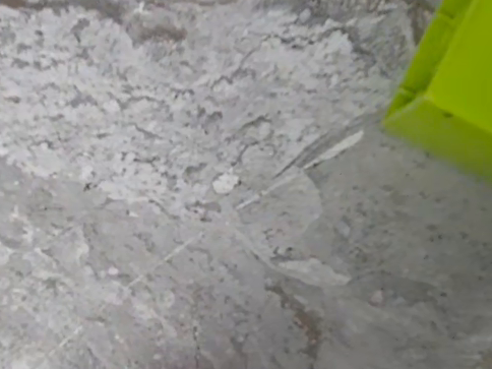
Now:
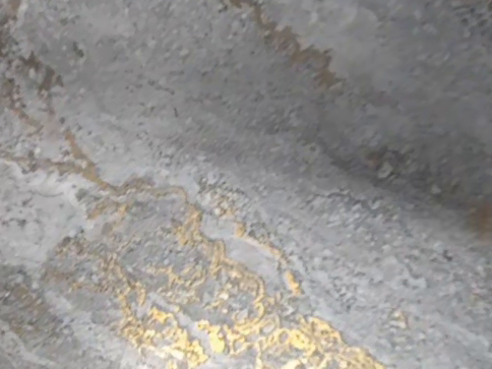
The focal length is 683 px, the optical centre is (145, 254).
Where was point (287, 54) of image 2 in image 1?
out of view
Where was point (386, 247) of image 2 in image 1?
out of view
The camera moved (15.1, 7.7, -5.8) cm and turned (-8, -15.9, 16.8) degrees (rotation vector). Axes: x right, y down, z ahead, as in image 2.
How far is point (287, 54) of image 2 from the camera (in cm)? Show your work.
Match in image 1: out of view, so can't triangulate
Depth: about 16.0 cm
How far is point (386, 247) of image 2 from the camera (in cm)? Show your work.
Match in image 1: out of view, so can't triangulate
Depth: about 16.2 cm
